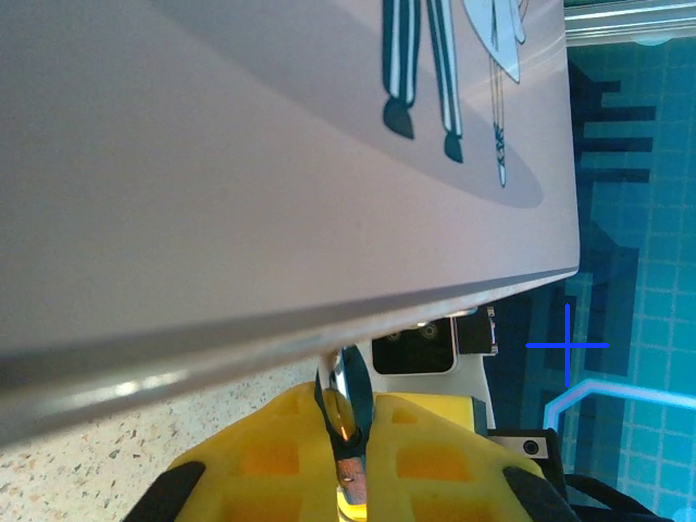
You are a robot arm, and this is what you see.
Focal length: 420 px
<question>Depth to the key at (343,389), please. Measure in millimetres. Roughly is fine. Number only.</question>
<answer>79</answer>
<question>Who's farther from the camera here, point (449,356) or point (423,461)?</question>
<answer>point (449,356)</answer>
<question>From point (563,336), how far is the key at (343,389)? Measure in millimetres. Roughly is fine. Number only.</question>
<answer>605</answer>
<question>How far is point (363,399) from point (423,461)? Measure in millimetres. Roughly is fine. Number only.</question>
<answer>16</answer>
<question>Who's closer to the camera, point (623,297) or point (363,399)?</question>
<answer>point (363,399)</answer>
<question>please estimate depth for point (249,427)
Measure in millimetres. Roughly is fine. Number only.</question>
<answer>73</answer>
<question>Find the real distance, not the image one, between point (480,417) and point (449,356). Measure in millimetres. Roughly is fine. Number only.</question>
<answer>61</answer>
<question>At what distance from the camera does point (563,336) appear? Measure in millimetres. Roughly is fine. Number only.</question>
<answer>594</answer>
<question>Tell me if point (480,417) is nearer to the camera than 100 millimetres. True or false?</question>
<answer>false</answer>
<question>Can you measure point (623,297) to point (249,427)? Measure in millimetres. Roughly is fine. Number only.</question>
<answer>634</answer>
